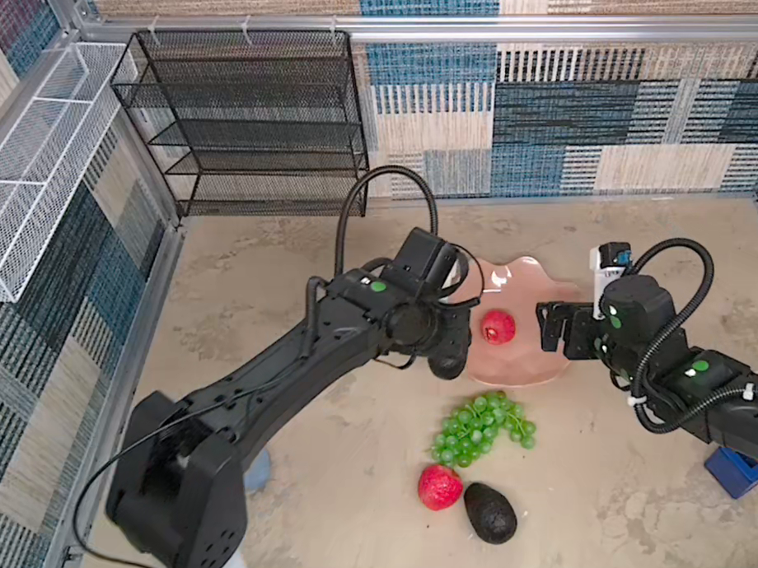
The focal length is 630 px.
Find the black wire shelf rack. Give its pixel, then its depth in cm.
(234, 130), 114.1 cm
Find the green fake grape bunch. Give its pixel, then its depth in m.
(471, 428), 0.890 m
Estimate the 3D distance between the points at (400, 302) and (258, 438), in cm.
18.7
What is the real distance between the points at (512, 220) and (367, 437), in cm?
50.3
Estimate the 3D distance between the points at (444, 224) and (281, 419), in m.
0.724
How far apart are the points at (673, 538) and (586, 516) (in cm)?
11.7
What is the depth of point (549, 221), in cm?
120.4
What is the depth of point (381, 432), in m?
0.940
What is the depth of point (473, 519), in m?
0.822
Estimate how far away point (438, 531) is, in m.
0.834
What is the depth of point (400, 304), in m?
0.614
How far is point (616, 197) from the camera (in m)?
1.282
